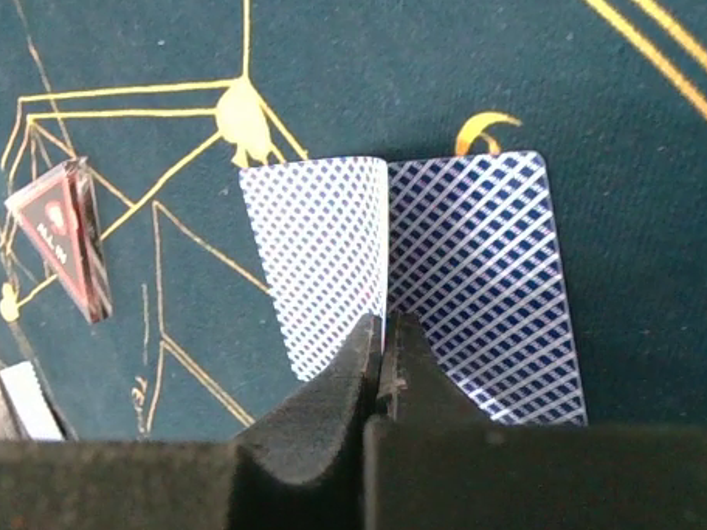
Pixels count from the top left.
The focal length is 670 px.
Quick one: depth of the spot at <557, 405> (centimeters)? 13.0
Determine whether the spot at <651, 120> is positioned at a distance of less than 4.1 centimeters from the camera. No.
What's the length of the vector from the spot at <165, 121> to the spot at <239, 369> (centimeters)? 8.3
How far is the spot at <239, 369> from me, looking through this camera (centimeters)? 22.8
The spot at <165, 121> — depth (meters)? 0.208
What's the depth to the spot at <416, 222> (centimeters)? 14.0
